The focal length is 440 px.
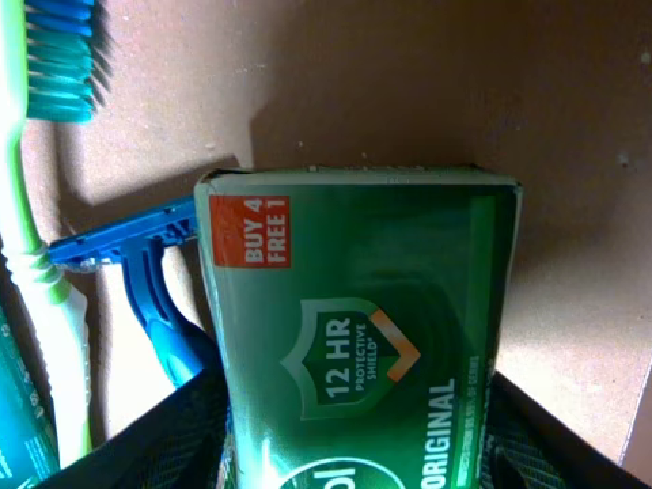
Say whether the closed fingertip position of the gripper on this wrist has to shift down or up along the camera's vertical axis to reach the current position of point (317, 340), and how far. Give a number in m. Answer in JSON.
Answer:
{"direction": "up", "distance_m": 0.019}

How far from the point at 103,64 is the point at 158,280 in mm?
47

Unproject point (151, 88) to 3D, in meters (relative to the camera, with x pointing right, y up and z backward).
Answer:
(-0.037, 0.033, -0.096)

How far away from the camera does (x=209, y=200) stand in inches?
2.65

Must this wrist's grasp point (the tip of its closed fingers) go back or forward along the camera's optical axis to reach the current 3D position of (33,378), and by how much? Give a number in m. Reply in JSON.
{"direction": "forward", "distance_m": 0.028}

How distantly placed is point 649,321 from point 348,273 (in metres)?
0.085

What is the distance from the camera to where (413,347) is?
0.072 m

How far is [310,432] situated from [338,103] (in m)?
0.065

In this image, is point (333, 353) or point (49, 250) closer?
point (333, 353)

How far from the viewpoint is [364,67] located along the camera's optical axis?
9.1cm

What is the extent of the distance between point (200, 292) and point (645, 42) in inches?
4.38

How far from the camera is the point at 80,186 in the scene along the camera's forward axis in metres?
0.105

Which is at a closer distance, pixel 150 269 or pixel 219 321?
pixel 219 321

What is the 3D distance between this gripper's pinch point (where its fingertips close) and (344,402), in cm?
2.2

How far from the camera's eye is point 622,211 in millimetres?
95

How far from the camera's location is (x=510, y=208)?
0.218 ft

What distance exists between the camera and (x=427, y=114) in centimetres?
9.3

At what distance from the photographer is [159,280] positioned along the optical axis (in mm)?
100

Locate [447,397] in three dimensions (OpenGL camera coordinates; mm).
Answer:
(21, -26, -75)

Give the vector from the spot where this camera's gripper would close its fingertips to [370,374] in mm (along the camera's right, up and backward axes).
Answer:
(2, 13, 22)

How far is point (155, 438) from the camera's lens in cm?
6.5

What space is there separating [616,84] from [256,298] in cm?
8.3

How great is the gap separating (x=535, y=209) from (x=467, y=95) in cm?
3.0

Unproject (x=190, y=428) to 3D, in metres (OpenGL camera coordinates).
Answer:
(-0.023, -0.031, -0.076)

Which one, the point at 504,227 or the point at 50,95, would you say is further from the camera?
the point at 50,95
